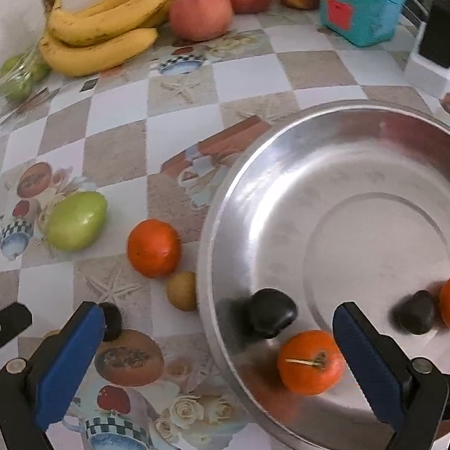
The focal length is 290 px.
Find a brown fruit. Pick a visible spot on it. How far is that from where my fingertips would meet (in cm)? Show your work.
Where the fingertips would meet: at (218, 304), depth ≈ 12.9 cm
Brown fruit: at (182, 290), depth ≈ 16.6 cm
Ahead = object depth - fingertip depth = 16.6 - 12.9 = 3.7 cm
Right of the fingertips ≈ -2.1 cm
Down from the fingertips ≈ 0.2 cm
Total distance = √(ahead² + right² + down²) = √(3.7² + (-2.1)² + 0.2²) = 4.3 cm
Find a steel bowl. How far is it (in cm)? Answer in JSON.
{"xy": [218, 230], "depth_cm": 16.8}
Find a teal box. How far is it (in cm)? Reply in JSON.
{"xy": [360, 1], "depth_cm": 19.9}
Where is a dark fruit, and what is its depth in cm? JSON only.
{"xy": [111, 320], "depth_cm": 17.2}
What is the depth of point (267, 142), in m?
0.181
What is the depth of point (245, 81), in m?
0.249
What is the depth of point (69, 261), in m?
0.213
